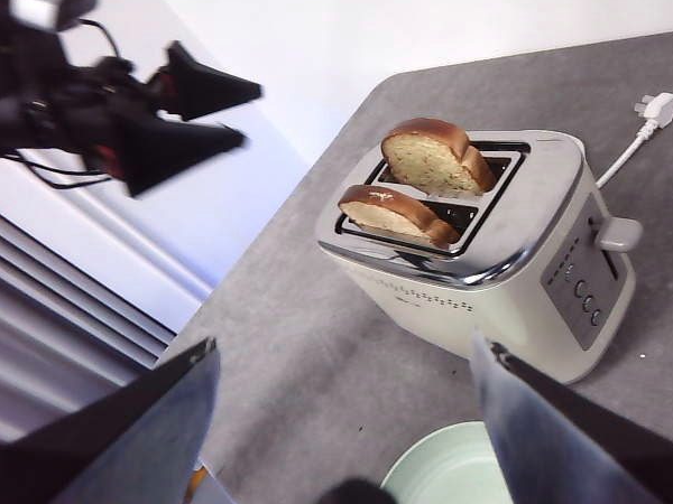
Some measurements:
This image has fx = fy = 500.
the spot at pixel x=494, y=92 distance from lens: 81.4 cm
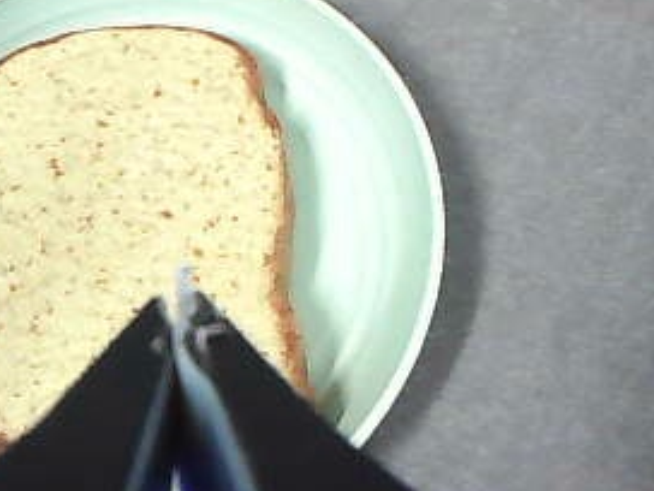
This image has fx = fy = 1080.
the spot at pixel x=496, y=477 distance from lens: 31.8 cm
